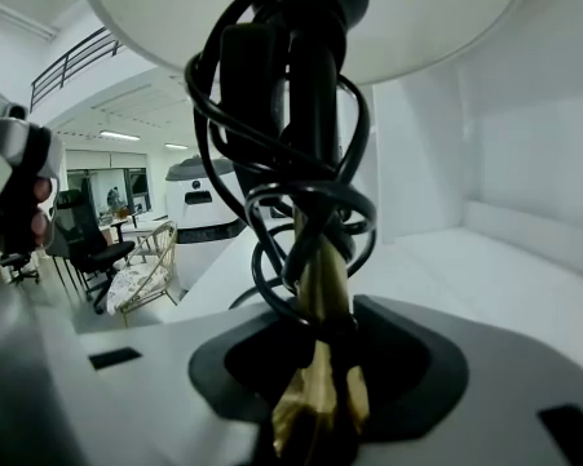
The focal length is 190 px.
Is the point at 407,204 at less than 21 inches from the camera? (Y/N) Y.
What's the distance from my viewpoint to the point at 459,226 in inches? 14.2 inches.
I'm checking: the point at 402,269 further than 7 inches from the camera? (Y/N) Y.
Depth-wise, how much farther is the point at 201,274 than the point at 466,293 in inches? 40.9 inches.
Need depth of the point at 321,270 from the camera. I need it in inches. 3.4 inches.
If I drew a straight line from the point at 475,134 to the point at 201,274, how long would it be in inches? 56.8 inches.
Guess how far the point at 475,134 is from the lens. I need it in inches. 11.1 inches.
Checking: how far is the point at 402,269 from the point at 466,293 in inches? 4.1 inches.
